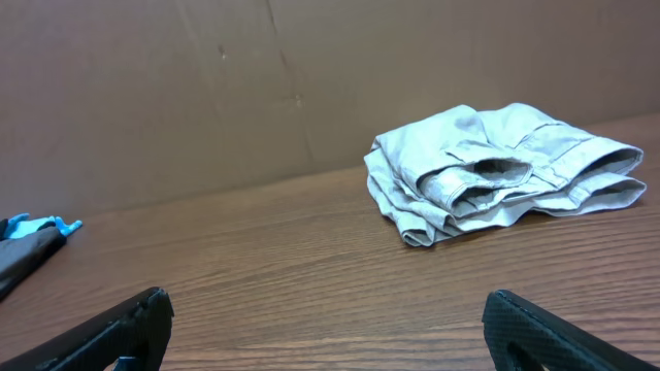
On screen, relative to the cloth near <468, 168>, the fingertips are lower.
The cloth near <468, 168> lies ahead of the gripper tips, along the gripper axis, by 12.4 inches.
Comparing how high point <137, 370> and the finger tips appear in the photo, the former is lower.
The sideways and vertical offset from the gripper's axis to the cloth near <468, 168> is 6.9 inches right and 3.3 inches down.
